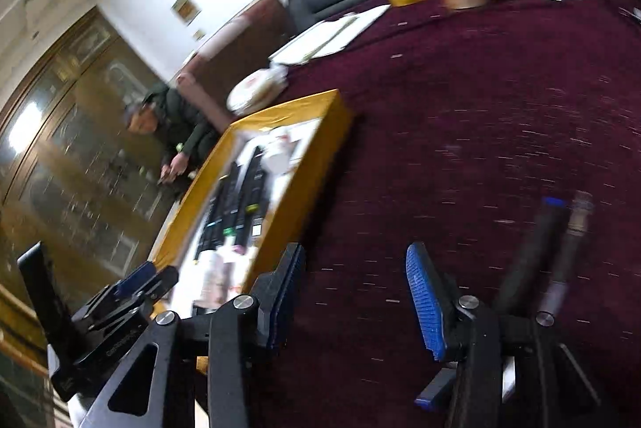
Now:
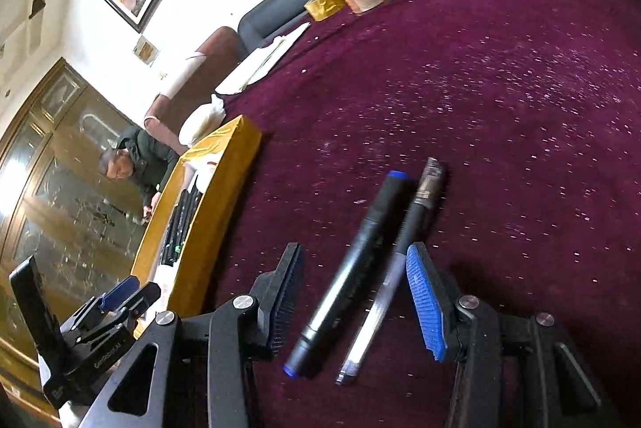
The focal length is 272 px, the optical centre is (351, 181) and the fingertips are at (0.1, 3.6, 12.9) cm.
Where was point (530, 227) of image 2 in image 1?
out of view
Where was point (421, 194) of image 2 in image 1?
[581, 227]
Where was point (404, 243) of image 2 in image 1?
[564, 272]
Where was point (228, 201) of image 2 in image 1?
[314, 188]
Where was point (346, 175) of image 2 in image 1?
[484, 188]
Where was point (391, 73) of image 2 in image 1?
[512, 86]
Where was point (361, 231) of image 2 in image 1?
[520, 255]
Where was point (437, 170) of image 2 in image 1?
[591, 205]
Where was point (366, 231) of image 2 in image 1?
[527, 255]
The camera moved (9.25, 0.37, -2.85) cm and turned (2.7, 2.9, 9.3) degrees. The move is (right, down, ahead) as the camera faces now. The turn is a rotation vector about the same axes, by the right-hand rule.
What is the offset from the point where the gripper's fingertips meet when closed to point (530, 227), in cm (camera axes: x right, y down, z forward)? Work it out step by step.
Same point in image 1: out of view, so can't triangulate
Depth ~ 11.6 cm
Right of the camera ~ 9.2 cm
Down from the camera ~ 2.3 cm
Offset = (right, down, depth) - fingertips = (9.2, 2.3, 11.6) - (0.1, 3.6, 12.9) = (9.1, -1.3, -1.3) cm
Between the fingers? no
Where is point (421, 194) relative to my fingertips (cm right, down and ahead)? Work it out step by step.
Same point in image 1: (581, 227)
Lens distortion: too large to triangulate
Depth ~ 15.6 cm
Right of the camera = (x - centre x) * depth / focal length = (421 - 351) * 15.6 / 272 = 4.0 cm
Down from the camera = (y - centre y) * depth / focal length = (194 - 181) * 15.6 / 272 = 0.7 cm
Offset = (right, down, depth) - fingertips = (4.0, 0.7, 15.6) - (0.1, 3.6, 12.9) = (3.9, -2.9, 2.7) cm
Between the fingers? no
